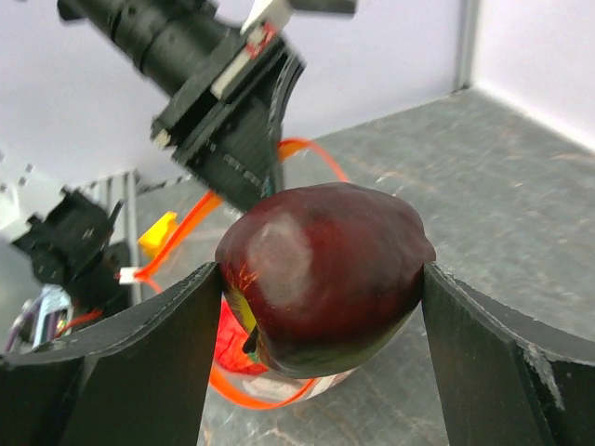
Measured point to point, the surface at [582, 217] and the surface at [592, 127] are 8.5in apart.
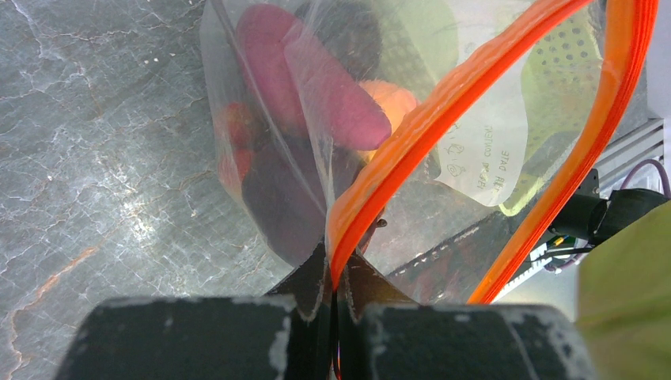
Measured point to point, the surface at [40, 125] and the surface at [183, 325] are 12.1in apart.
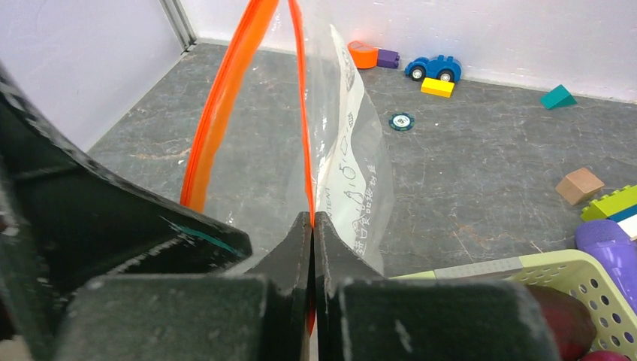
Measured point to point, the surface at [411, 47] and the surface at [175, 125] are 18.0in apart.
